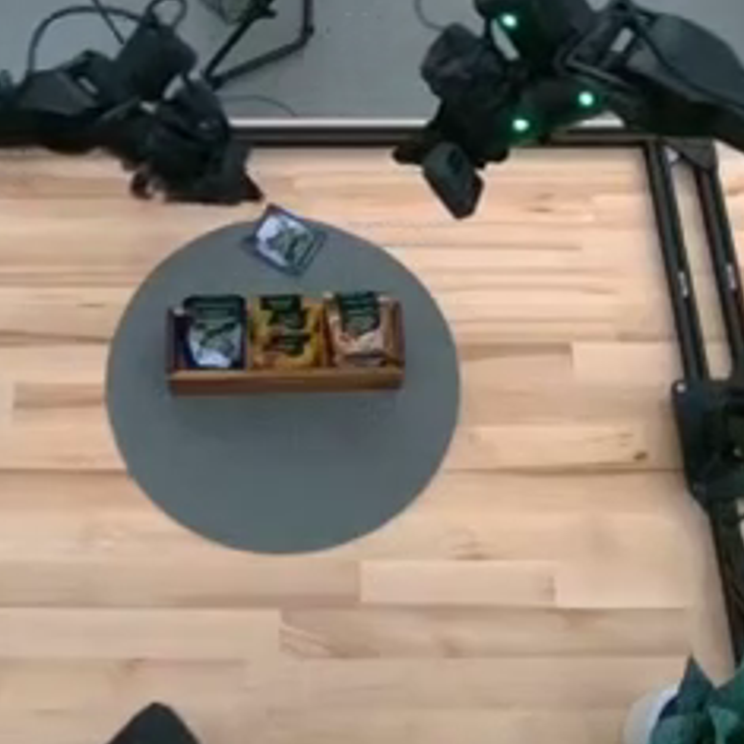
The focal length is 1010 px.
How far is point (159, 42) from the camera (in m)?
0.939
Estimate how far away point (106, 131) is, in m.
0.929
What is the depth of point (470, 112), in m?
0.806
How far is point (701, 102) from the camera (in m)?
0.687
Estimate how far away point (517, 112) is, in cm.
79.3
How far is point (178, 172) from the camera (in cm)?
101.8
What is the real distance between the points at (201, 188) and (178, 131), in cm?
9.0
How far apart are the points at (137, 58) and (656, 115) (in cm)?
46.5
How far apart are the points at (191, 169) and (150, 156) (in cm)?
4.8
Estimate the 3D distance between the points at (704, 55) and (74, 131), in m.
0.517
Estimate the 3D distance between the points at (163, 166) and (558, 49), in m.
0.421
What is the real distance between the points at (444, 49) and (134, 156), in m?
0.346
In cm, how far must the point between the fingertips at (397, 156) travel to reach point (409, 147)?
3.0
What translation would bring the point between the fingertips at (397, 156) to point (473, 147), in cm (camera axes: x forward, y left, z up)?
-8.5, -5.2, -0.3
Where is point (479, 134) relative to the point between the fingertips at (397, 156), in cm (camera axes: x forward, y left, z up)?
-8.6, -5.7, 0.7
